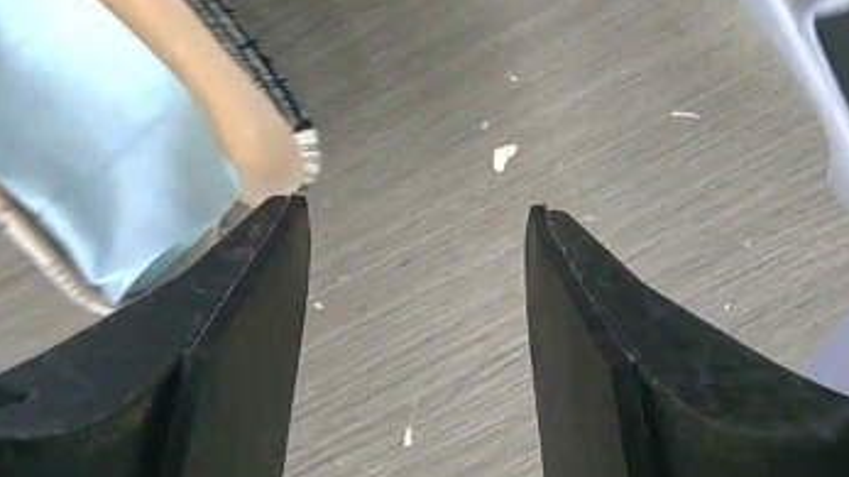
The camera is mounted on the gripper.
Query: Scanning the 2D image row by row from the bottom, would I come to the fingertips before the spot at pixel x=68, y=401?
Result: No.
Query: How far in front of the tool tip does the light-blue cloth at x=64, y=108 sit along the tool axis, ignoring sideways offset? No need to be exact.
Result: 4in in the pointing direction.
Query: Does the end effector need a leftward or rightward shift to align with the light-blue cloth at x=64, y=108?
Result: Going by the photo, left.
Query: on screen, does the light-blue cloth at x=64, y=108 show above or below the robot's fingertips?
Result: In the shot, the light-blue cloth at x=64, y=108 is above the robot's fingertips.
